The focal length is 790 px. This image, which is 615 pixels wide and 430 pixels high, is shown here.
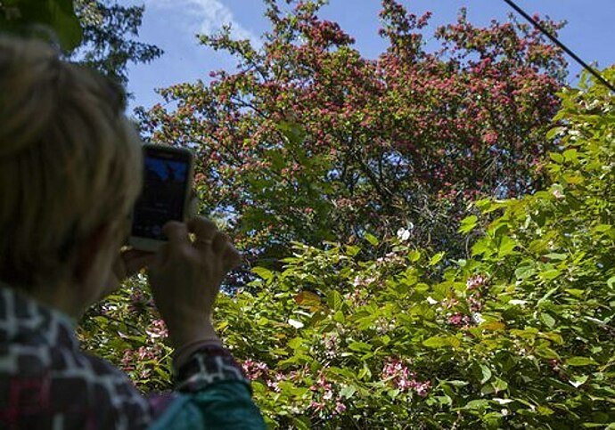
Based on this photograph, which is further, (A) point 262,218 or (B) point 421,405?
(A) point 262,218

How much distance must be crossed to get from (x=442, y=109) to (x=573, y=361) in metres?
7.06

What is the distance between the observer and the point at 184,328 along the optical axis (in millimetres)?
671

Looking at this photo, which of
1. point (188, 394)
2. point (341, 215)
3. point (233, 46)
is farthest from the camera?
point (233, 46)

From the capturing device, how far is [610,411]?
2785mm

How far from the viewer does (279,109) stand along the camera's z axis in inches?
363

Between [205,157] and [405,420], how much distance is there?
7.14 metres

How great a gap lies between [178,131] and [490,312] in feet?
24.8

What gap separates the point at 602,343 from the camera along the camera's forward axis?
2.92 m

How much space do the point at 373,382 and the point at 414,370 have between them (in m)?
0.16

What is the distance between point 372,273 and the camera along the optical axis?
135 inches

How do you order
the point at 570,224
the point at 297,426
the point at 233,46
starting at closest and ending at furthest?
the point at 297,426 < the point at 570,224 < the point at 233,46

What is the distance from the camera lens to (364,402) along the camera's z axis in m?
2.81

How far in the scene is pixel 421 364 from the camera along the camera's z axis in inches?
113

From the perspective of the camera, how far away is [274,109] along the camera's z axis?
931 centimetres

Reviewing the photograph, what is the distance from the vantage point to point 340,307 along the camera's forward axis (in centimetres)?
295

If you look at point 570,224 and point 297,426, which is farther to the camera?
point 570,224

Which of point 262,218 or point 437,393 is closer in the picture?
point 437,393

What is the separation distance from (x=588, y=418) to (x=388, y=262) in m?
1.05

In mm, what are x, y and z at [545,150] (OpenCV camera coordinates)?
(2756, -752, 9156)

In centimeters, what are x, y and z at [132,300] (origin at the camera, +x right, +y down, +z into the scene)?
(-69, 34, 311)

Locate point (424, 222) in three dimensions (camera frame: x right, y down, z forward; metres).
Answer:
(1.18, 0.07, 7.98)

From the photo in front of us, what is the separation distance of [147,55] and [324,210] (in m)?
10.6
